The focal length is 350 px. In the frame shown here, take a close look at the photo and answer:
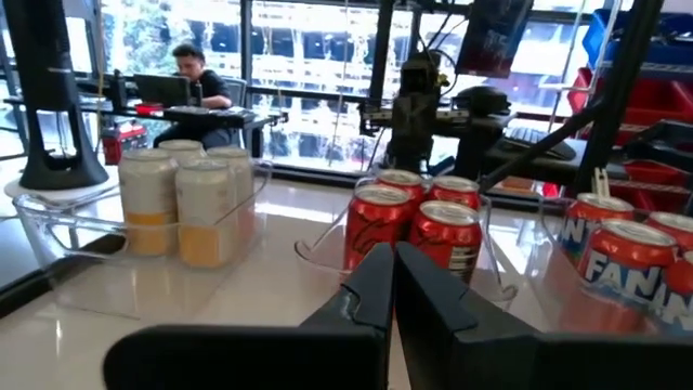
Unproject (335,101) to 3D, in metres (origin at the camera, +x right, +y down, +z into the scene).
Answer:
(-0.134, -0.893, 3.215)

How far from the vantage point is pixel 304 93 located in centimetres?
320.0

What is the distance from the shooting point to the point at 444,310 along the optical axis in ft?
0.209

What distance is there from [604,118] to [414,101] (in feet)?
1.237

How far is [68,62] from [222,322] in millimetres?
1252

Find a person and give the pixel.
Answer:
(195, 75)

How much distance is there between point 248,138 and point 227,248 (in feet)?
6.761

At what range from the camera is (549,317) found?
38.9cm

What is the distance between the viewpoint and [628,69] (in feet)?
1.992

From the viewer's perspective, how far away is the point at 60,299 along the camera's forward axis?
0.345m

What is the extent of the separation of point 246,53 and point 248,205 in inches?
119.36

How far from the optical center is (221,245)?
413mm

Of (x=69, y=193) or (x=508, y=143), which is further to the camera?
(x=69, y=193)

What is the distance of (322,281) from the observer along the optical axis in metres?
0.422

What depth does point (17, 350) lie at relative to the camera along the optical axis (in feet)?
0.940

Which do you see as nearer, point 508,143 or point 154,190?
point 154,190

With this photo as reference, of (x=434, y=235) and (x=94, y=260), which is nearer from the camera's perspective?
(x=434, y=235)

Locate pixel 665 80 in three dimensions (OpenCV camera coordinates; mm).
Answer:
(1823, -682, 2005)
